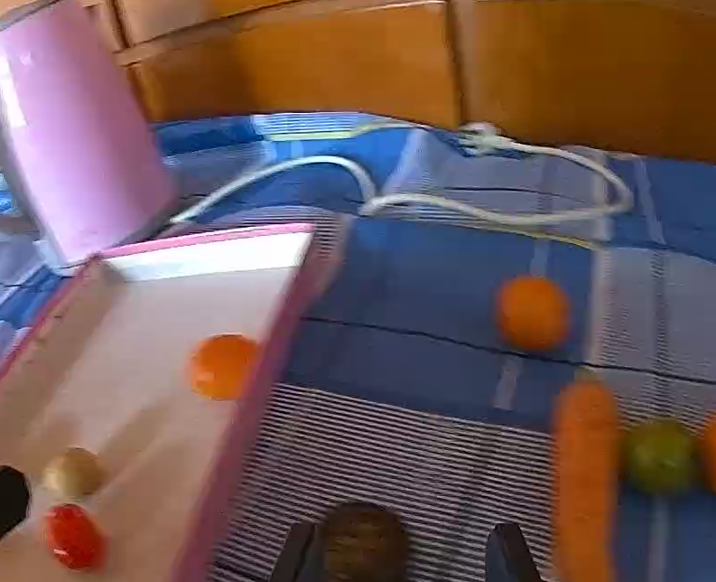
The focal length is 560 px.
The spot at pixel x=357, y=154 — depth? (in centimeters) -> Along the camera's viewing axis, the spot at pixel x=357, y=154 is 50.8 cm out.
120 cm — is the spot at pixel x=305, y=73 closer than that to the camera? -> Yes.
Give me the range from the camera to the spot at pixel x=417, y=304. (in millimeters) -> In this image, the depth of the spot at pixel x=417, y=304 is roughly 320 mm.
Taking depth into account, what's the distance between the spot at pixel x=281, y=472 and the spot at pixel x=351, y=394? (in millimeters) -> The vector from the spot at pixel x=281, y=472 to the spot at pixel x=351, y=394 has a length of 55 mm.
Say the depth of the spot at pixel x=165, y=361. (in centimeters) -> The spot at pixel x=165, y=361 has a depth from the camera of 31.5 cm.
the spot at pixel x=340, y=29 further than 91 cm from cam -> No.
